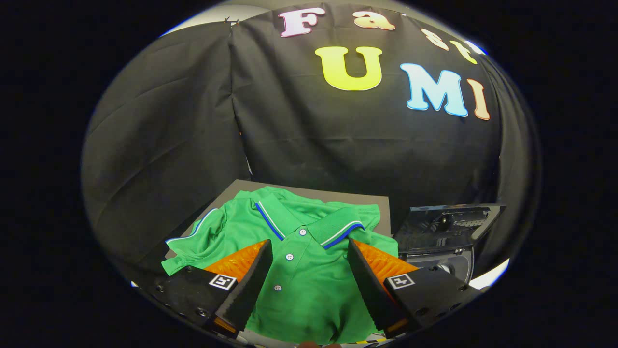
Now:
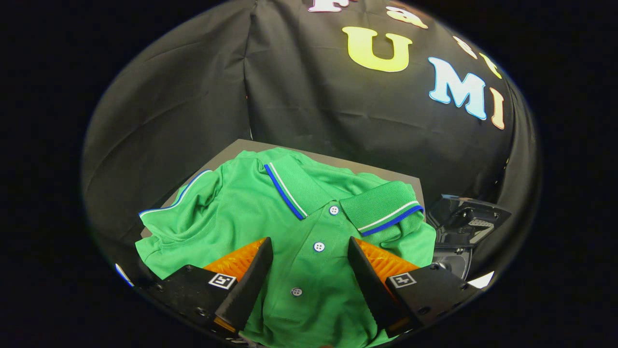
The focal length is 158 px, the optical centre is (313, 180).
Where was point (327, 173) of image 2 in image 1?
[302, 205]
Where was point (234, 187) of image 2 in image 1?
[235, 220]
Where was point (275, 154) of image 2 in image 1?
[264, 193]
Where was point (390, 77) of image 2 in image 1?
[367, 95]
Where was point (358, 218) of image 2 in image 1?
[319, 236]
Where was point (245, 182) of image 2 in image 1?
[243, 217]
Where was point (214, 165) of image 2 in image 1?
[219, 204]
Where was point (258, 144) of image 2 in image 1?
[252, 184]
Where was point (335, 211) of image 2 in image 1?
[303, 233]
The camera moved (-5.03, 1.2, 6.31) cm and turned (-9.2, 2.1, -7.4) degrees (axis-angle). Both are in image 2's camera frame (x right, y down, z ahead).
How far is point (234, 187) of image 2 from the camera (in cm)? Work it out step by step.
Same point in image 1: (235, 220)
Lens distortion: too large to triangulate
Depth ≈ 18.0 cm
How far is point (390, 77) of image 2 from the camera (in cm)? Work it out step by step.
Same point in image 1: (367, 95)
Lens distortion: too large to triangulate
Depth ≈ 49.5 cm
